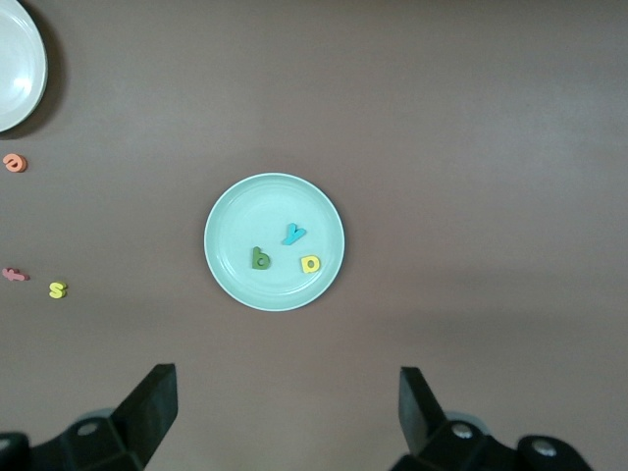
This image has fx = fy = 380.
<question>After a 30 in push forward along its pointing axis, is the end effector still shy of the blue plate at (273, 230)?
(a) Yes (b) No</question>
<answer>b</answer>
<question>Compute the up-down displacement of the blue plate from the gripper's pointing axis in the gripper's own frame.
(a) 1.0 in down (b) 1.0 in up</question>
<answer>b</answer>
<question>sideways offset the blue plate vs gripper
(a) 1.9 in left (b) 1.9 in right</question>
<answer>a</answer>
